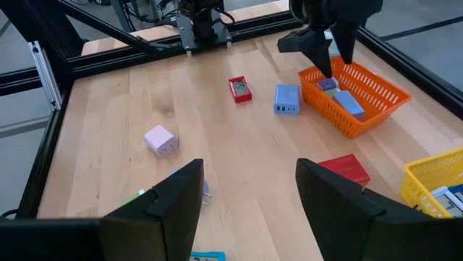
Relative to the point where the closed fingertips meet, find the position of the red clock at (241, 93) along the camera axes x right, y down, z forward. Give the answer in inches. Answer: (0.5, -3.6, 14.6)
